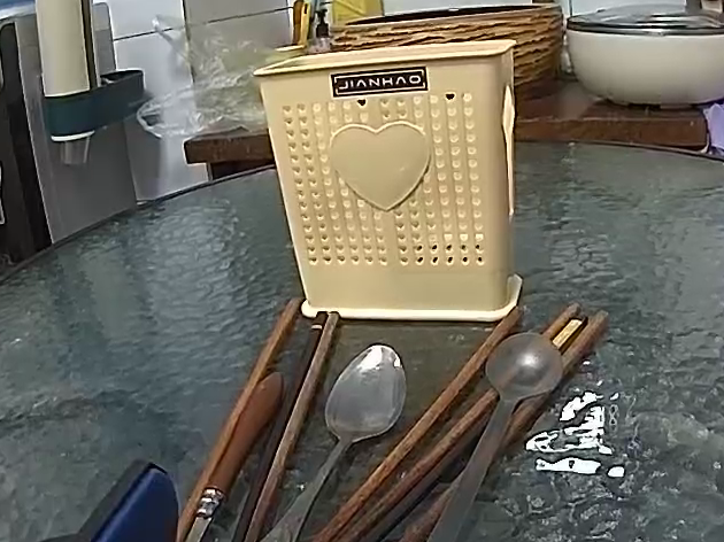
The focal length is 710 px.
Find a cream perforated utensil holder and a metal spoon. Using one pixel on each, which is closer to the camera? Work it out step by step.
Cream perforated utensil holder: pixel (391, 141), depth: about 38.1 cm
Metal spoon: pixel (366, 401), depth: about 32.0 cm
Comparison: 32.0 < 38.1
Closer: metal spoon
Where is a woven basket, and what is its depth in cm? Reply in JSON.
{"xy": [538, 28], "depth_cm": 102.1}
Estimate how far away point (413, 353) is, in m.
0.389
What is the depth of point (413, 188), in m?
0.391
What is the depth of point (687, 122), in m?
0.920
